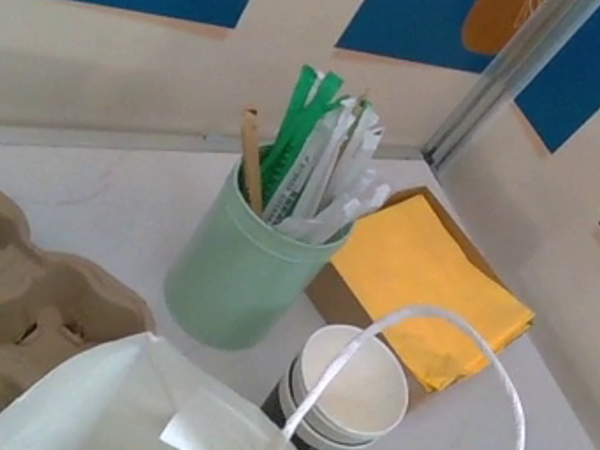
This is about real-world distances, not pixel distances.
| point (14,275) / point (509,215) distance | 66 cm |
| point (285,280) / point (454,18) distance | 43 cm |
| point (400,389) / point (0,2) distance | 44 cm |
| farthest of point (14,275) and point (509,215) | Point (509,215) |
